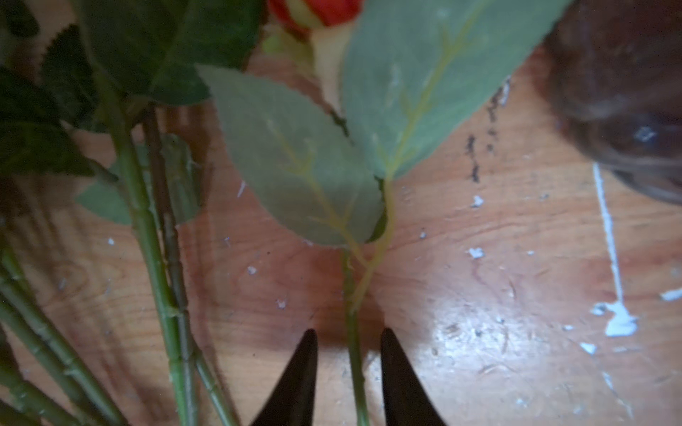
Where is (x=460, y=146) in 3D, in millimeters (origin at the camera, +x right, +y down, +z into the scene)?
(41, -20, 86)

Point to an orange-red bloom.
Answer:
(317, 11)

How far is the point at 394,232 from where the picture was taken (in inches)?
3.63

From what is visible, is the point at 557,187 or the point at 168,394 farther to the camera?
the point at 168,394

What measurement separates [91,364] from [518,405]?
0.191 meters

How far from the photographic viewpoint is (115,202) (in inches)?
3.84

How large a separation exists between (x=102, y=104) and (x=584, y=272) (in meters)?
0.176

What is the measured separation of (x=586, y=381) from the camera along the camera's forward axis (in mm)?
93

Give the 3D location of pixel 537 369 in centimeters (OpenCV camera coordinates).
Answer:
(7.5, 6.1, 9.4)

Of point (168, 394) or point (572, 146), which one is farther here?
point (168, 394)

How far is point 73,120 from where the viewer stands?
8.1cm

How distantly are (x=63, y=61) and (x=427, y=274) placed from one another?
0.141m

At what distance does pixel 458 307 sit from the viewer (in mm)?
94

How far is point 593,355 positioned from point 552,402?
0.077ft

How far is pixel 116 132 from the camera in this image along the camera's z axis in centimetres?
7.6

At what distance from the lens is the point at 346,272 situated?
95 millimetres

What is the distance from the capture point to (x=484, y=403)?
9.8 centimetres

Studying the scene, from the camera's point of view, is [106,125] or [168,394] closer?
[106,125]
